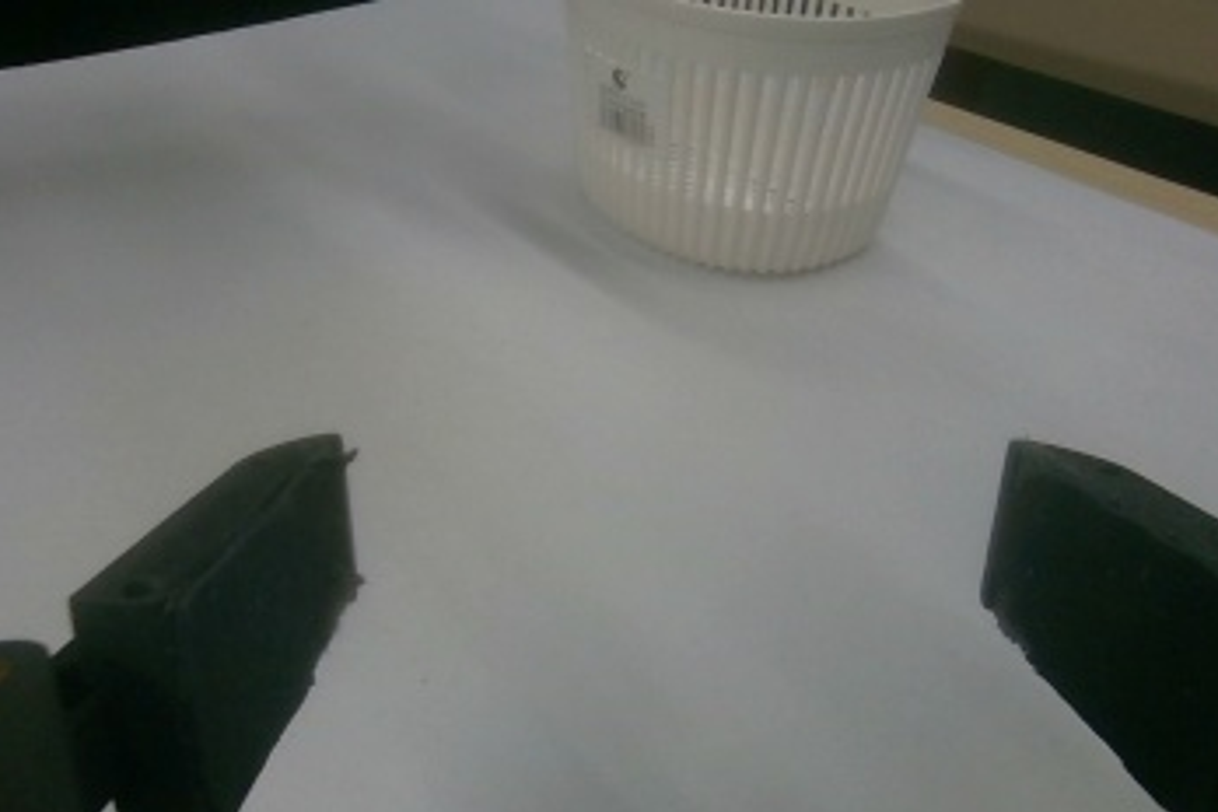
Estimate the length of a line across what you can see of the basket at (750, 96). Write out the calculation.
True span ≈ 13.2 cm
Edges: (579, 136), (908, 136)
Span in the image = 908 − 579 = 329 px
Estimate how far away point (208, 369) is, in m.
0.266
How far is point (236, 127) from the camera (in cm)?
40.2
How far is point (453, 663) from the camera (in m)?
0.191
